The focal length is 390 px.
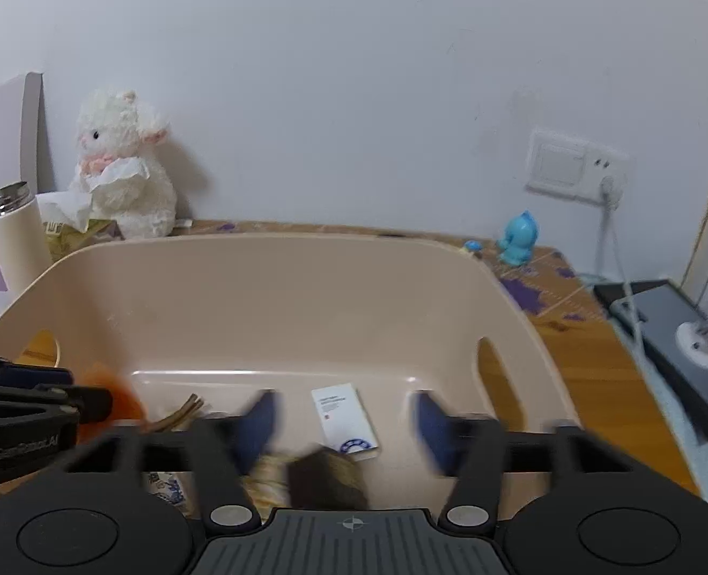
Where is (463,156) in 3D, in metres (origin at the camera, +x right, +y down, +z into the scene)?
(0.153, -0.184, 0.527)

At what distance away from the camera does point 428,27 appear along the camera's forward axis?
43.6 centimetres

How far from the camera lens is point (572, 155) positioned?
0.504 meters

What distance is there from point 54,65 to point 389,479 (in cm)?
75.0

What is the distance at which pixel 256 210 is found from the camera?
589 mm

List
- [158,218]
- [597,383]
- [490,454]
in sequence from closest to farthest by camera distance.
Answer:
[490,454], [597,383], [158,218]

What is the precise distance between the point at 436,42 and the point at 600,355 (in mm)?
427

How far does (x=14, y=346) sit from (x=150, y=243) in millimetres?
120

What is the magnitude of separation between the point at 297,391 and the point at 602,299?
49.0 centimetres

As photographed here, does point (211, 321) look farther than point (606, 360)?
No

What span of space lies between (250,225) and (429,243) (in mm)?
378

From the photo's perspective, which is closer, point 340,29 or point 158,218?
point 340,29

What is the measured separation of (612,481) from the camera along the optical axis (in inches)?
2.24

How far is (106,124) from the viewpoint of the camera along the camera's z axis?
41.6 cm

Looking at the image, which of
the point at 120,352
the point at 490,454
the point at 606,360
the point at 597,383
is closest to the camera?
the point at 490,454

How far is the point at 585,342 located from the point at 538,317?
62 mm

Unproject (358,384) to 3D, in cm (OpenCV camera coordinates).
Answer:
(0.4, 7.5, 30.7)

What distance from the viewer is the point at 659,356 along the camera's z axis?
41.9 centimetres

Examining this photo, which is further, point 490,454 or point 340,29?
point 340,29

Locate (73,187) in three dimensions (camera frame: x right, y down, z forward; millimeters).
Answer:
(-379, -141, 435)

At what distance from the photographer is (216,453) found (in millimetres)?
75

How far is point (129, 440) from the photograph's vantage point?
0.248 feet

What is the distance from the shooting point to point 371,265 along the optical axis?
0.276 metres
